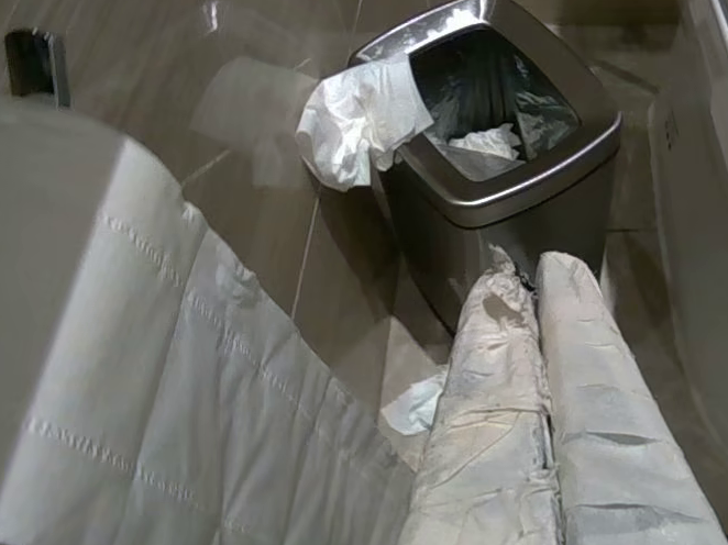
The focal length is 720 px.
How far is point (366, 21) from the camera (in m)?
0.766
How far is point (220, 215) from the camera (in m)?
0.433
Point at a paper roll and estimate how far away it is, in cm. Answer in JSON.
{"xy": [68, 402], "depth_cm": 15.6}
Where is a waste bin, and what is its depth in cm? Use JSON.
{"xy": [474, 201], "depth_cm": 56.7}
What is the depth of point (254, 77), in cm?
48.1
